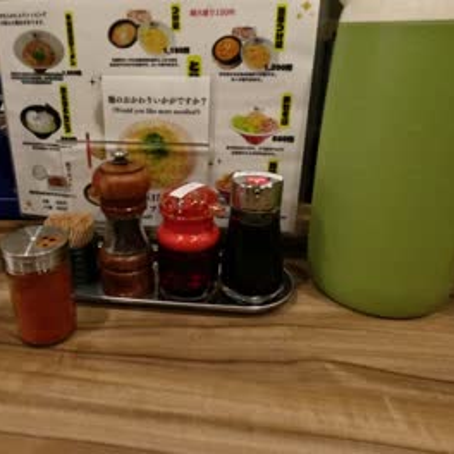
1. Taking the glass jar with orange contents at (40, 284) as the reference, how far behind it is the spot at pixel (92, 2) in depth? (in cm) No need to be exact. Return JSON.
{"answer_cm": 8}
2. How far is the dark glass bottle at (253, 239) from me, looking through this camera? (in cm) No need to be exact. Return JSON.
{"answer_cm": 44}
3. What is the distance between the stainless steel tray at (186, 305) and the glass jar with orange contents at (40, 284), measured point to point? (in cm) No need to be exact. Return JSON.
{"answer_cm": 13}
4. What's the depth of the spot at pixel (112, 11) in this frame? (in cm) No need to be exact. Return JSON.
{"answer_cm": 47}
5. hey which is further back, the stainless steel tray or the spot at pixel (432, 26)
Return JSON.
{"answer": "stainless steel tray"}
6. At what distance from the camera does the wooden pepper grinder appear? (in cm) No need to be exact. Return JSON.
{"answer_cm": 45}
